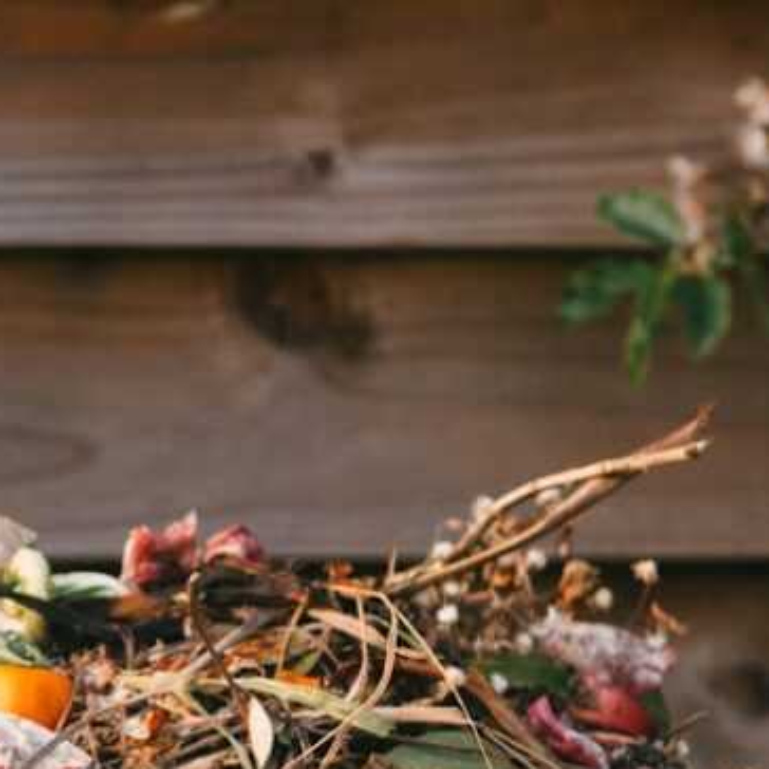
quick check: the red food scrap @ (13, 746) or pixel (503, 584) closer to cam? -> Going with the red food scrap @ (13, 746).
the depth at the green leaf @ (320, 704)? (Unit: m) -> 1.710m.
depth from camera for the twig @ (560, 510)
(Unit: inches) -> Roughly 70.9in.
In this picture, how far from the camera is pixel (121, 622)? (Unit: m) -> Roughly 1.866m.
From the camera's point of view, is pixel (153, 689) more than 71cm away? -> yes
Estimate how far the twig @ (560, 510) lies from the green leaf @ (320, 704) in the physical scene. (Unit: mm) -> About 207mm, straight-line.
